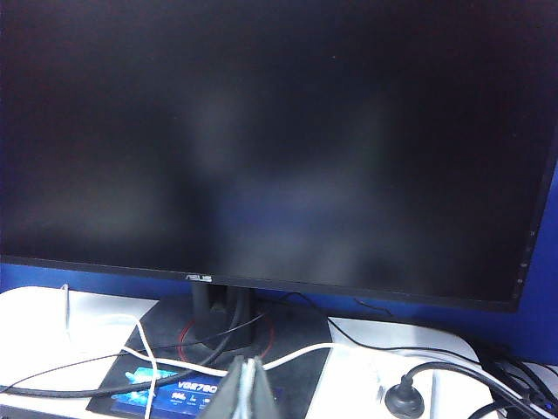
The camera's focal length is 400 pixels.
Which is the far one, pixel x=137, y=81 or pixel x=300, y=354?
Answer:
pixel x=300, y=354
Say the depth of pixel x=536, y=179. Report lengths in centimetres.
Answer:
~31.6 centimetres
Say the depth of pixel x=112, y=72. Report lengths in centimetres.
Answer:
~35.4 centimetres
